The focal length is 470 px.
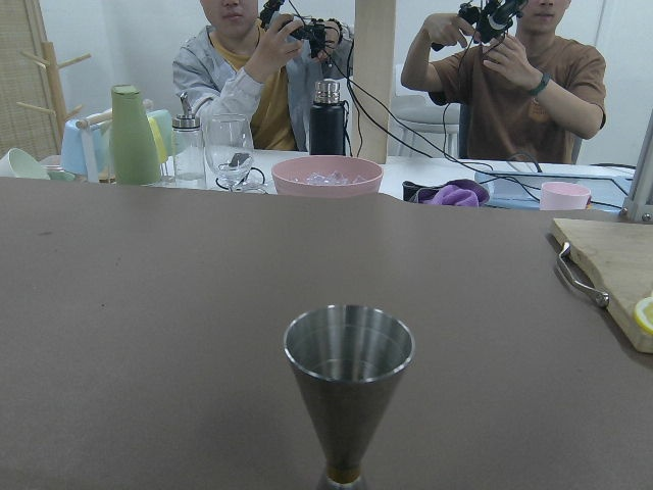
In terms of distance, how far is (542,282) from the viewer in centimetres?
45.2

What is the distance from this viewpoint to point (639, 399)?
310mm

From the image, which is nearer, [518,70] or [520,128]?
[518,70]

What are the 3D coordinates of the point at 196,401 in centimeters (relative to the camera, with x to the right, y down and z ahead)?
(-8.4, 9.8, 30.4)

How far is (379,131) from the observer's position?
1.20 metres

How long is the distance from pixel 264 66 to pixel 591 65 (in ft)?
3.05

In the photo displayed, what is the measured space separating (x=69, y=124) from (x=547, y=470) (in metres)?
0.88

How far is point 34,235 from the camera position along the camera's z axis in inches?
21.23

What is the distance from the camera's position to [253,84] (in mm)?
1193

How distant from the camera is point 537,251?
51.4cm

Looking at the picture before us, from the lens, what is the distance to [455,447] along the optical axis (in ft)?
0.90

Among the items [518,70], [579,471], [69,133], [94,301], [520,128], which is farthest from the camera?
[520,128]

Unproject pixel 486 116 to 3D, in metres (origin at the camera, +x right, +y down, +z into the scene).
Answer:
(0.510, -0.419, 1.520)

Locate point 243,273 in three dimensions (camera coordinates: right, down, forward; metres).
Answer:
(-0.082, 0.025, 0.463)

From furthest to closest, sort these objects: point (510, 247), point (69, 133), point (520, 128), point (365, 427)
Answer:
point (520, 128) → point (69, 133) → point (510, 247) → point (365, 427)

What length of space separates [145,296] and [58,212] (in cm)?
27.1

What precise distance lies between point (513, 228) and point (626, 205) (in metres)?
0.15

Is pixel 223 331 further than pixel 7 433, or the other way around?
pixel 223 331

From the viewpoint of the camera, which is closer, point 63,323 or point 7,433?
point 7,433

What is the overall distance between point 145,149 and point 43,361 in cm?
48.7

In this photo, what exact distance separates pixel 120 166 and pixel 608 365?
701 mm

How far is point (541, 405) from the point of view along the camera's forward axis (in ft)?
1.00

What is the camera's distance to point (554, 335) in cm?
37.4
